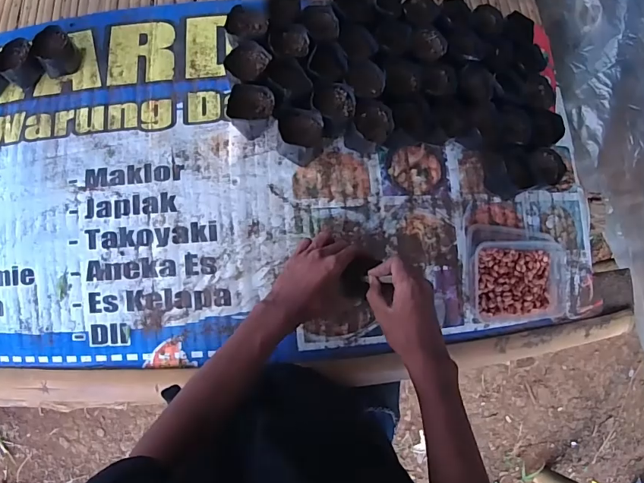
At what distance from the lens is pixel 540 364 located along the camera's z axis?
1.551 m

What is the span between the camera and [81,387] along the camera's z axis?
57.4cm

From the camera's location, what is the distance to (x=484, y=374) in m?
1.509

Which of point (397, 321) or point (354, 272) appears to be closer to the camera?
point (397, 321)

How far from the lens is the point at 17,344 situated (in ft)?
1.863

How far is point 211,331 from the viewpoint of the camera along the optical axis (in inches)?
24.48

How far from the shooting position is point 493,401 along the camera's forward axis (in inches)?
59.06

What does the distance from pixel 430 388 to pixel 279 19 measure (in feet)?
1.762

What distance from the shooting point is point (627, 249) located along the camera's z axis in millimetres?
994

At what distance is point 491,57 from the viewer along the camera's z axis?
682mm

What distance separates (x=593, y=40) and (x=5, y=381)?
129.6 centimetres

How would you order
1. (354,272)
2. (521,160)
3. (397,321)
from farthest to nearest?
1. (521,160)
2. (354,272)
3. (397,321)

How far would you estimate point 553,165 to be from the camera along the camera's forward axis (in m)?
0.673

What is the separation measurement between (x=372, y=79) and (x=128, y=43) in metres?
0.386

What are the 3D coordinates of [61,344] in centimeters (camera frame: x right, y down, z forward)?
(-37.0, 14.7, 57.9)

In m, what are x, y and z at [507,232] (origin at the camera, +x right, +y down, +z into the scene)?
(0.298, -0.016, 0.709)

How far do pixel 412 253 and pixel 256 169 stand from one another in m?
0.256

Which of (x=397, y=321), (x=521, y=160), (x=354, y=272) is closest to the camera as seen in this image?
(x=397, y=321)

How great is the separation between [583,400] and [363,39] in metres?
1.634

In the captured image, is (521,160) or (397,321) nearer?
(397,321)

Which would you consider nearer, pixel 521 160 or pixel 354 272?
pixel 354 272

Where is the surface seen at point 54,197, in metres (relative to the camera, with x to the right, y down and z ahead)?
(-0.391, -0.066, 0.601)

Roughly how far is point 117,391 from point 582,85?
44.36 inches
